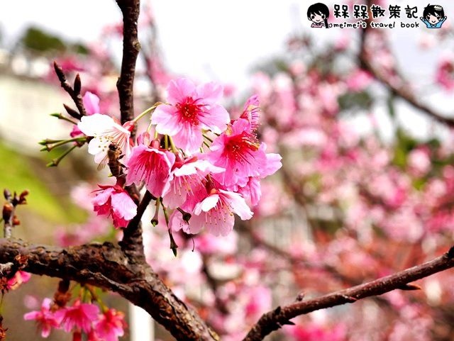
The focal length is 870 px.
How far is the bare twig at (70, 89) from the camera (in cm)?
35.5
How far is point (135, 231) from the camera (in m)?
0.352
